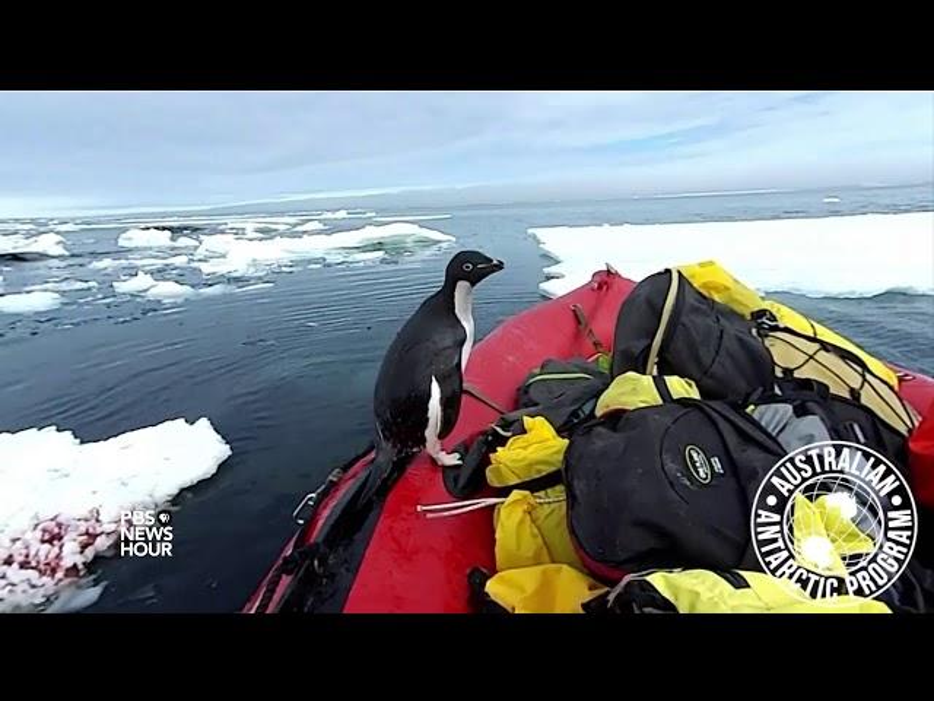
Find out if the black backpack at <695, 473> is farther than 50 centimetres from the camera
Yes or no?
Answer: yes
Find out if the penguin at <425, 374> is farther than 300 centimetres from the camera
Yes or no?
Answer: no
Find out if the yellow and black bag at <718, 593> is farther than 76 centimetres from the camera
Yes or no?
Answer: yes
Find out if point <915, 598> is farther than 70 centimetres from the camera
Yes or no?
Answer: yes
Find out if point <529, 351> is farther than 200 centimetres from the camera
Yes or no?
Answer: yes
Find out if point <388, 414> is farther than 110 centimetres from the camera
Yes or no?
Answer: yes
